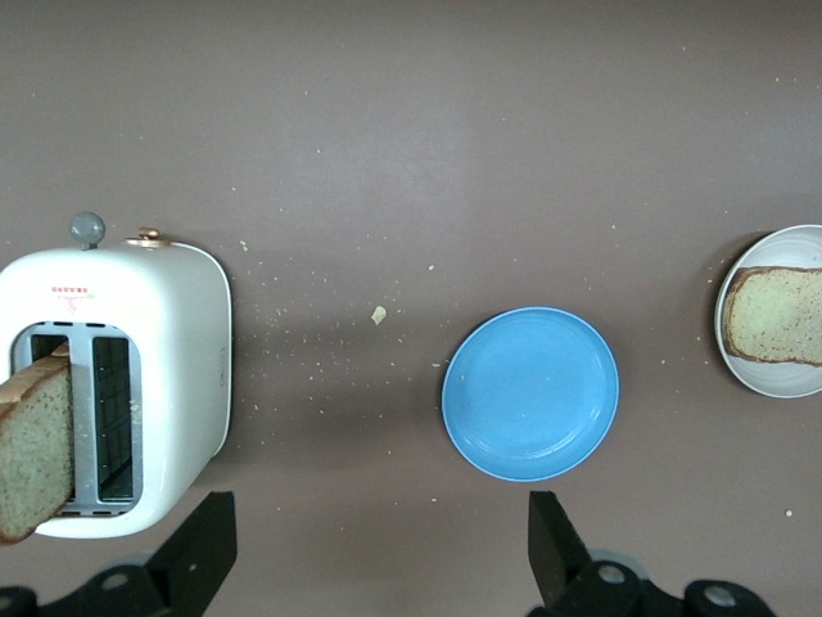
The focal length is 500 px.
In end-effector terms, how much left/right and up/down until the tool tip points at the white toaster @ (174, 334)?
Options: 17.1 cm left, then 2.8 cm up | 17.1 cm left, then 2.8 cm down | 17.1 cm right, then 2.8 cm up | 17.1 cm right, then 2.8 cm down
17.1 cm left, then 2.8 cm up
Straight-line distance, gripper fingertips to the blue plate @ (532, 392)?
Options: 12.8 cm | 42.2 cm | 19.1 cm | 28.4 cm
42.2 cm
If the gripper moves 37 cm in the direction it points, is it still short of the white toaster, or not?
Options: Yes | No
No
